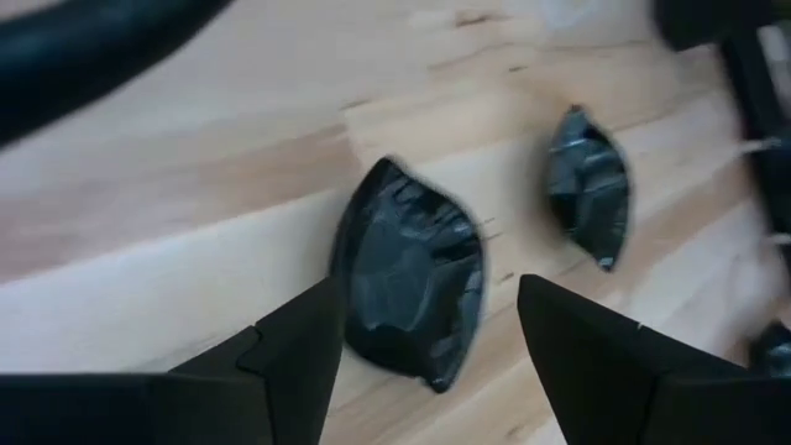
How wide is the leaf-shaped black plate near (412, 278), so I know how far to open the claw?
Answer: 78 mm.
